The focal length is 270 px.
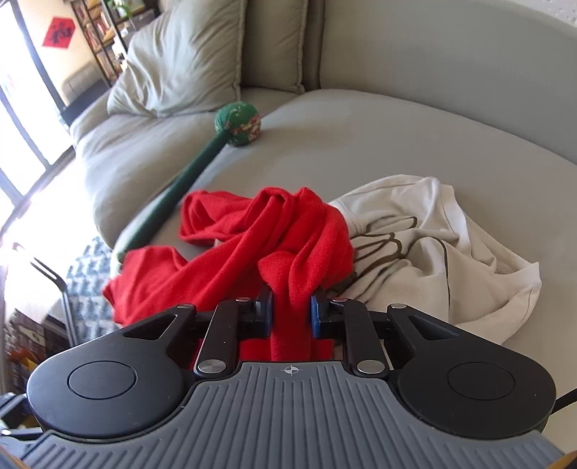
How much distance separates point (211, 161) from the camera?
40.4 centimetres

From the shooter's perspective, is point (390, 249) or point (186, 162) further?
point (186, 162)

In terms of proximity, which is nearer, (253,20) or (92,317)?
(253,20)

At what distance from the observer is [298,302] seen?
116 mm

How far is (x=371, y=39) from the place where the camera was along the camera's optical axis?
47.2 centimetres

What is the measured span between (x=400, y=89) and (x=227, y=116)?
0.356 meters

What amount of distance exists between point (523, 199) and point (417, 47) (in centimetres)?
36.6

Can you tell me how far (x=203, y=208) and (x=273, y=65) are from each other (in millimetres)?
482

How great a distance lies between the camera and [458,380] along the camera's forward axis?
0.047 m

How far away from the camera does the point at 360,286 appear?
6.99 inches

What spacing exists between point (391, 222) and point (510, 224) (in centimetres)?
15.7

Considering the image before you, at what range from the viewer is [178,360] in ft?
0.214

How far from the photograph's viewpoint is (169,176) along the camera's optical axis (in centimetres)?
50.0

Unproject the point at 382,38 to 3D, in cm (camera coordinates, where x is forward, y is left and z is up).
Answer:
(45.4, -18.8, 40.8)

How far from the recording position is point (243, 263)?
164mm

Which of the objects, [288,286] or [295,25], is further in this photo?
[295,25]

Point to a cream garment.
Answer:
(444,245)

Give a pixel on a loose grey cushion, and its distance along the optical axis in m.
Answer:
[188, 61], 0.577 m

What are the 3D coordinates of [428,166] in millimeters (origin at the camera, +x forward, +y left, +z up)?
(326, -180, 82)
